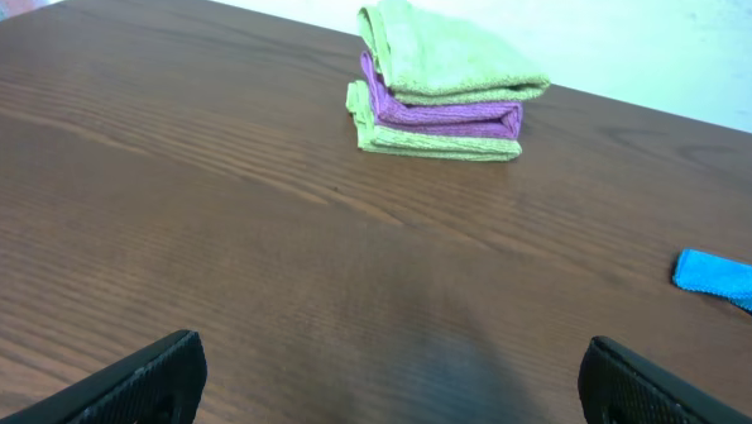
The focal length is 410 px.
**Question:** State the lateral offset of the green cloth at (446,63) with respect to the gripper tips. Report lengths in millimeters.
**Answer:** right by 49

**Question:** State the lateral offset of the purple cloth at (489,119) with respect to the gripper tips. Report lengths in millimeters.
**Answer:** right by 91

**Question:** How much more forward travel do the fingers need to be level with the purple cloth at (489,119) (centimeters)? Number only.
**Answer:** 30.3

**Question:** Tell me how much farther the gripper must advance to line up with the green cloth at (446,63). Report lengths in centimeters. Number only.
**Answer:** 30.0

